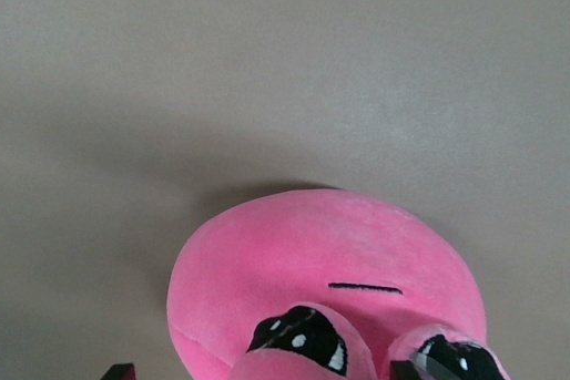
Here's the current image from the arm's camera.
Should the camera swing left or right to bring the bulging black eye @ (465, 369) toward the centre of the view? right
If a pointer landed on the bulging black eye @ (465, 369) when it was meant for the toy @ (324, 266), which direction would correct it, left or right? left
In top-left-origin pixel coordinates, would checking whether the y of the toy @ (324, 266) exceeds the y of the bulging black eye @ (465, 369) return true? no
